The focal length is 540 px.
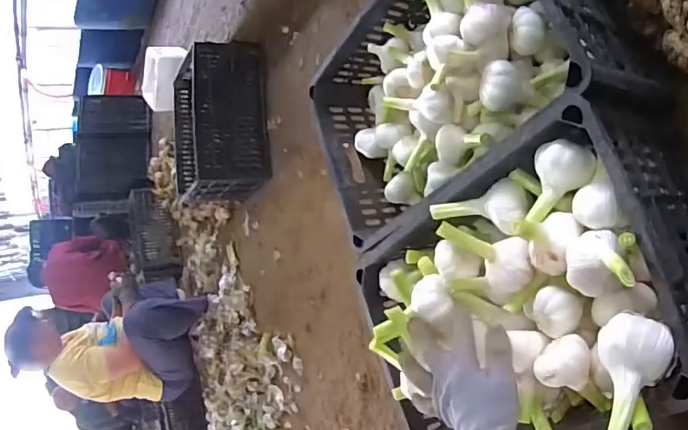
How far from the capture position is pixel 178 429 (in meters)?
2.56

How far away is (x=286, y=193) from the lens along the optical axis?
1.49 meters

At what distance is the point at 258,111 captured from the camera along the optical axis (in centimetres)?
156.2

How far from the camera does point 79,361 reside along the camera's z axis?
1.79 metres

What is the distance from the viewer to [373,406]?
1157 millimetres

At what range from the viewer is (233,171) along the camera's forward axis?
160.1 centimetres

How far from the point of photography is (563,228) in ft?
1.52

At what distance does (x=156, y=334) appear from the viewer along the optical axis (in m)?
1.85

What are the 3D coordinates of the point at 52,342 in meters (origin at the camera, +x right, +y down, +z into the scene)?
(-1.177, 0.451, 1.838)

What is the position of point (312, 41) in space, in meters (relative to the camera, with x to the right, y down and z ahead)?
(-0.094, -0.441, 1.321)

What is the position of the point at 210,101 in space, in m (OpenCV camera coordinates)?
(-0.414, -0.342, 1.565)

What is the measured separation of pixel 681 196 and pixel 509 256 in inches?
7.91

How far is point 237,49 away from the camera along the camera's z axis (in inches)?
62.47
